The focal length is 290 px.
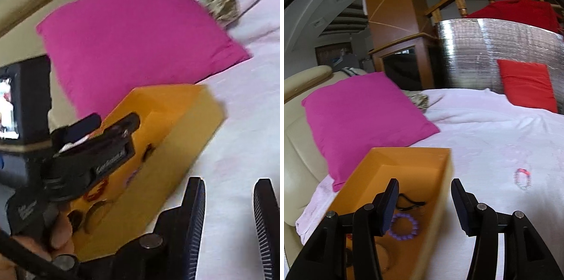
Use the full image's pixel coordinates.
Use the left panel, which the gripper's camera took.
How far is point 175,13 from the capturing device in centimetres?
55.0

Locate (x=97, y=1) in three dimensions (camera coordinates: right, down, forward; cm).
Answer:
(-11.0, -29.8, 59.0)

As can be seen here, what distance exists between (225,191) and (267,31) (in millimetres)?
418

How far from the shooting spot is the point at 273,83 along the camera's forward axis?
403 millimetres

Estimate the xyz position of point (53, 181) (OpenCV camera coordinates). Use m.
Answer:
(-0.061, 0.029, 0.194)

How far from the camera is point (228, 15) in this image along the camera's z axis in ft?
1.934

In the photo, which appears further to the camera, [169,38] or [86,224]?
[169,38]

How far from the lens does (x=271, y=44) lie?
51.6 cm

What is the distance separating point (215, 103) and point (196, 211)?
309 mm

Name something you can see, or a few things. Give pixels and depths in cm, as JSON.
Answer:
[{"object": "box", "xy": [183, 135], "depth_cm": 36.3}]

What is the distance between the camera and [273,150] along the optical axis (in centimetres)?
30.7

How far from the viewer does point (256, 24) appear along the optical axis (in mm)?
567

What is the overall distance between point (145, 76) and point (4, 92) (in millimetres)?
389

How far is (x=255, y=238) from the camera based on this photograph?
0.755 ft

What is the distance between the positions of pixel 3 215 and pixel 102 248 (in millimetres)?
168

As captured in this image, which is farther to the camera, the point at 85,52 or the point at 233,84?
the point at 85,52

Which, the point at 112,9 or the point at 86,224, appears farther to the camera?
the point at 112,9

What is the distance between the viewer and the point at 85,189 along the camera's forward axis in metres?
0.214
